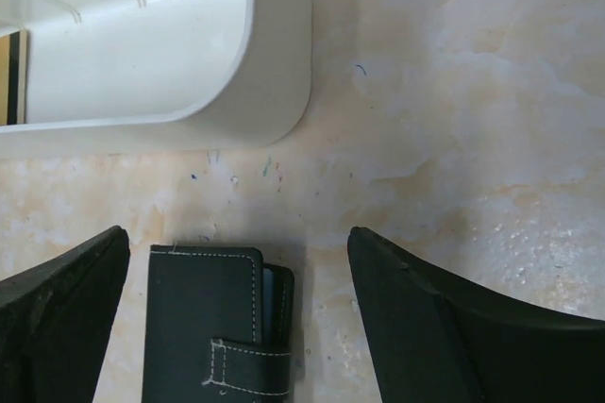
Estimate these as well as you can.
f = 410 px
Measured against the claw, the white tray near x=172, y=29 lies left.
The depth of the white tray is twenty-four centimetres.
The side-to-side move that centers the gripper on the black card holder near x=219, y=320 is one centimetre to the left.
